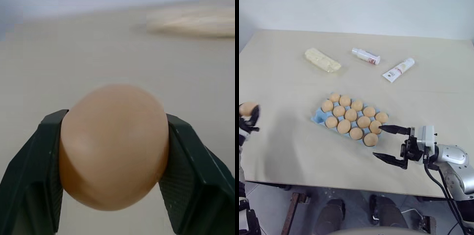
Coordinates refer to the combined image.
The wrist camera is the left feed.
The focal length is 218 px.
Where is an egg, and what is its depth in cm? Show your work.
Position in the image: (113, 147)
Edges: (60, 147), (168, 147)
Size in the image = 168 - 60 = 108 px
Physical size: about 3.6 cm
Distance from the camera = focal length * physical size / size in the image = 218 * 3.6 / 108 = 7.3 cm
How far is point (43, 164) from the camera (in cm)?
6.2
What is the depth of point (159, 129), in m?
0.072
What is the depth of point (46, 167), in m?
0.061
